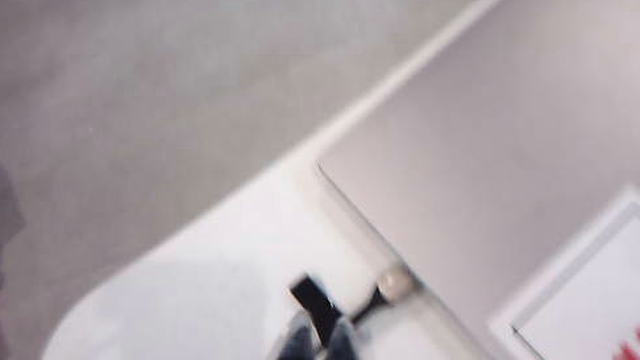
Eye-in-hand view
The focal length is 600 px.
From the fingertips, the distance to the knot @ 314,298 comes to 22 centimetres.
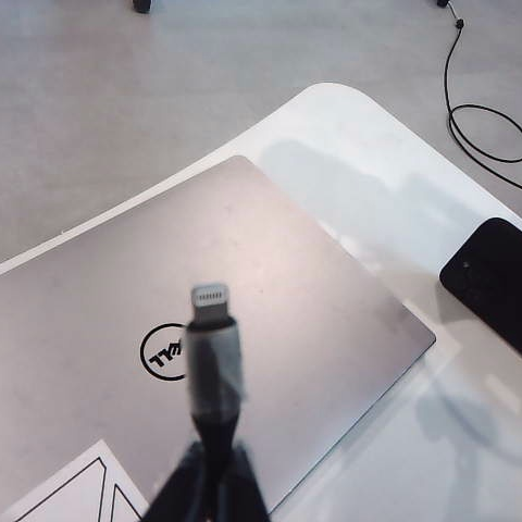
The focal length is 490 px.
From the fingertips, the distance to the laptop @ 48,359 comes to 25 centimetres.
